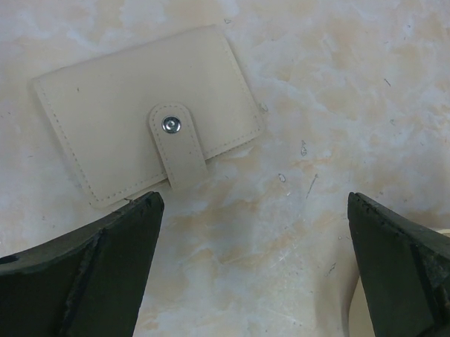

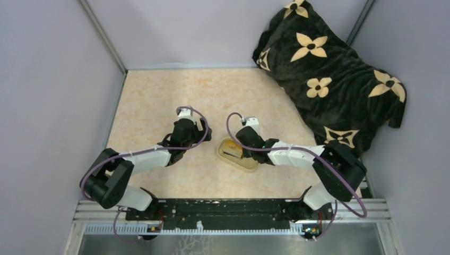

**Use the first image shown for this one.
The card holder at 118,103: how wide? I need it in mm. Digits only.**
105

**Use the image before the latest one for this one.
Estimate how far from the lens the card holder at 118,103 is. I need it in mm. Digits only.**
167

